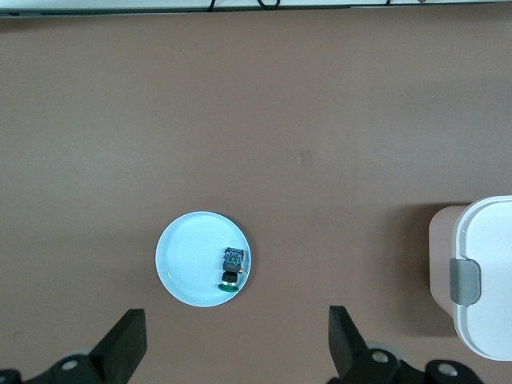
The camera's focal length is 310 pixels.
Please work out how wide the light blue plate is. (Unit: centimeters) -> 18.6 cm
